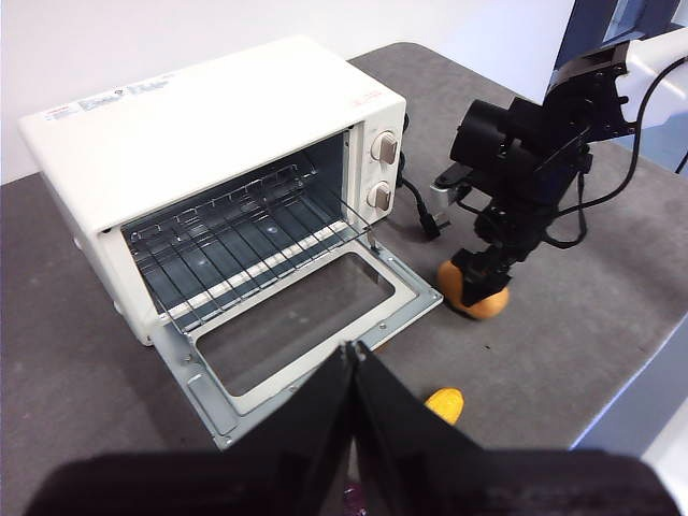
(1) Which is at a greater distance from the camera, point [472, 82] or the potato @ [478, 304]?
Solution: point [472, 82]
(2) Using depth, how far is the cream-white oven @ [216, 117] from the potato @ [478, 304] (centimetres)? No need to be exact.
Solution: 35
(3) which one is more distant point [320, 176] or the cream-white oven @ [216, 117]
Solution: point [320, 176]
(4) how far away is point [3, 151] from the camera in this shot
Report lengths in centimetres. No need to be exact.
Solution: 72
